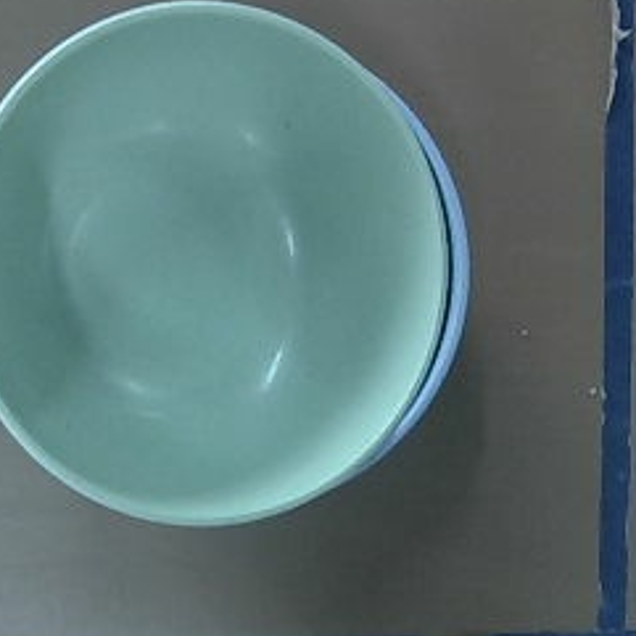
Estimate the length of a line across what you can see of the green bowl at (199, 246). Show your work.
True span ≈ 13.8 cm
Edge pixels: (199, 1), (199, 523)
Apparent span = 523 − 1 = 522 px
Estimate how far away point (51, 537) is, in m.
0.396
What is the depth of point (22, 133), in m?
0.326
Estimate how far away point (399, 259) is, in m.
0.352
